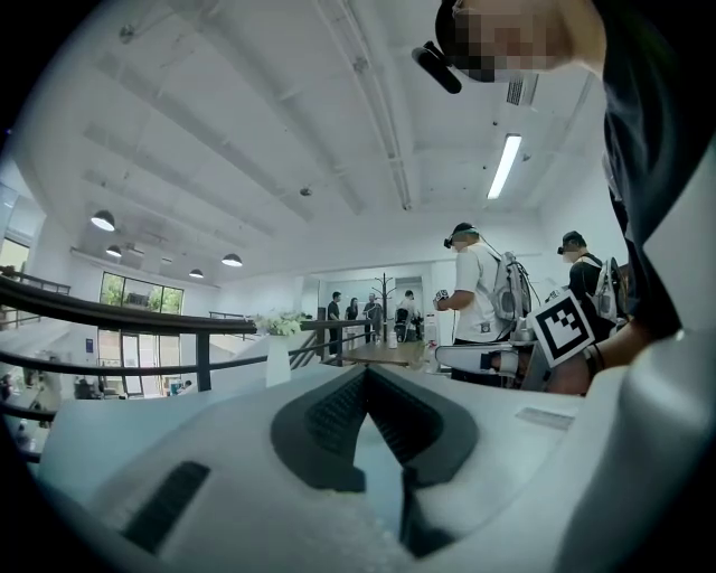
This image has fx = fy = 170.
distance from camera to the vase	2 ft
